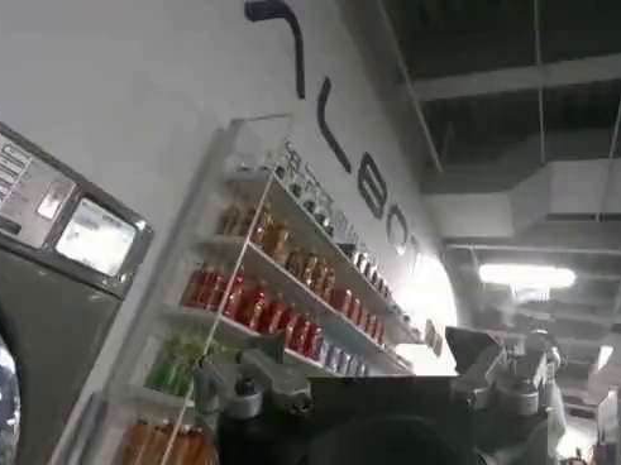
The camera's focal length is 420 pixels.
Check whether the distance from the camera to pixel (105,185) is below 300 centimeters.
Yep.
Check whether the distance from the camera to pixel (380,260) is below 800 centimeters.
Yep.
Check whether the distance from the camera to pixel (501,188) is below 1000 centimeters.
Yep.
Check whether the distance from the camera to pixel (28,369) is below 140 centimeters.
Yep.
